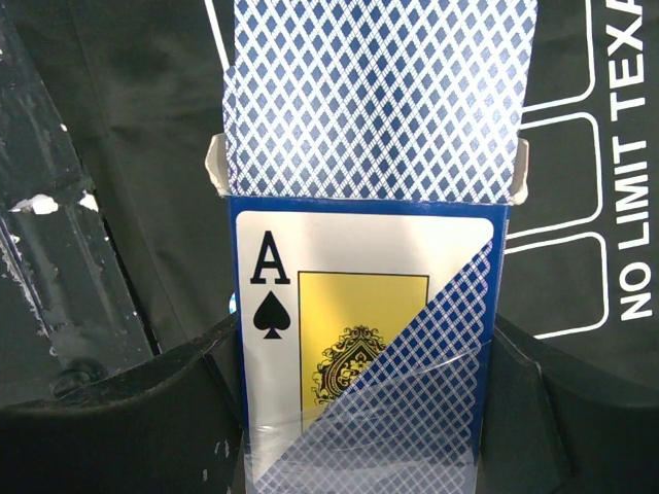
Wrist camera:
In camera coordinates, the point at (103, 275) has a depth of 314 millimetres.
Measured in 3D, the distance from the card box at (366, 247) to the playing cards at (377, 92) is 34 millimetres.
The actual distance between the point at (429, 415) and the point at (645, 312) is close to 272 millimetres.
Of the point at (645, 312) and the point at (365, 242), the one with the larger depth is the point at (645, 312).
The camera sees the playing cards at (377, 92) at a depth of 96 millimetres.
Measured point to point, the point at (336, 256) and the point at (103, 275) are 259 millimetres apart.
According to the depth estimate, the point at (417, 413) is 113 millimetres from the camera.
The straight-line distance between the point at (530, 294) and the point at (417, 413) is 219 millimetres.
